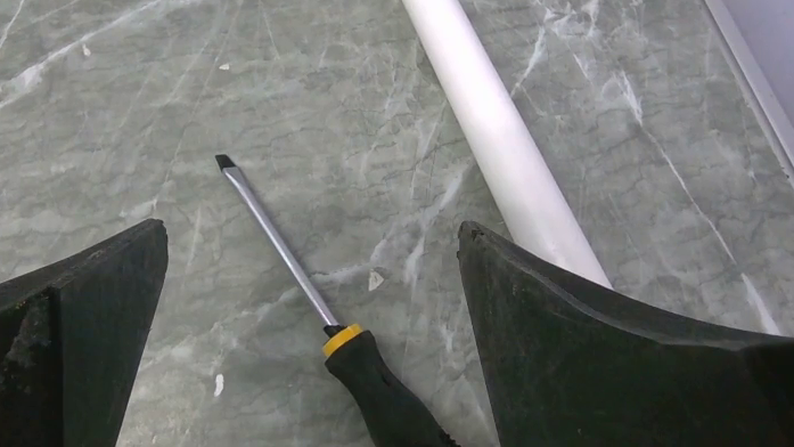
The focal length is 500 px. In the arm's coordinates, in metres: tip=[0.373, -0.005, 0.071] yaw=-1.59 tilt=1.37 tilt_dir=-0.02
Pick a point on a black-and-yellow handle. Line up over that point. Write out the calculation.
Black-and-yellow handle: at (378, 384)
Spot straight below the gripper: (319, 289)
Error right in the picture ≈ 0.022 m
Error up in the picture ≈ -0.038 m
Picture right, in the arm's axes = (cos(yaw), sin(yaw)) = (cos(-1.59), sin(-1.59)) = (-0.019, -1.000)
Picture up, in the arm's axes = (-sin(yaw), cos(yaw)) = (1.000, -0.019)
Move = error right × picture right + error up × picture up = 0.022 × (-0.019, -1.000) + (-0.038) × (1.000, -0.019) = (-0.038, -0.021) m
Goal = tip + move = (0.373, -0.005) + (-0.038, -0.021) = (0.335, -0.026) m
Distance to move = √((-0.038)² + (-0.021)²) = 0.043 m
Lined up already (within 0.02 m)? 0.043 ≥ 0.02, so no
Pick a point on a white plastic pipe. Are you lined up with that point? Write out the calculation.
White plastic pipe: at (469, 94)
Spot straight below the gripper: (319, 289)
Error right in the picture ≈ 0.068 m
Error up in the picture ≈ 0.083 m
Picture right, in the arm's axes = (cos(yaw), sin(yaw)) = (cos(-1.59), sin(-1.59)) = (-0.019, -1.000)
Picture up, in the arm's axes = (-sin(yaw), cos(yaw)) = (1.000, -0.019)
Move = error right × picture right + error up × picture up = 0.068 × (-0.019, -1.000) + 0.083 × (1.000, -0.019) = (0.082, -0.070) m
Goal = tip + move = (0.373, -0.005) + (0.082, -0.070) = (0.455, -0.075) m
Distance to move = √(0.082² + (-0.070)²) = 0.108 m
Lined up (within 0.02 m)? 0.108 ≥ 0.02, so no
